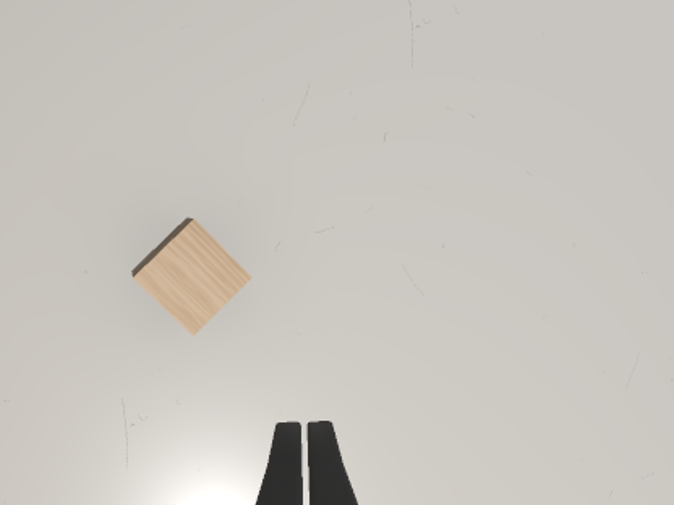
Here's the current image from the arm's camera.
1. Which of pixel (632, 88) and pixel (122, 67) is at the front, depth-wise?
pixel (122, 67)
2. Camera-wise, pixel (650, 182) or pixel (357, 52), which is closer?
pixel (357, 52)
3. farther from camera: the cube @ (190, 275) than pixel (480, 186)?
no
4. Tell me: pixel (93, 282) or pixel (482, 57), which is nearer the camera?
pixel (93, 282)
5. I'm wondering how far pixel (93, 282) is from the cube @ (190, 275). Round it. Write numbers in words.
four centimetres
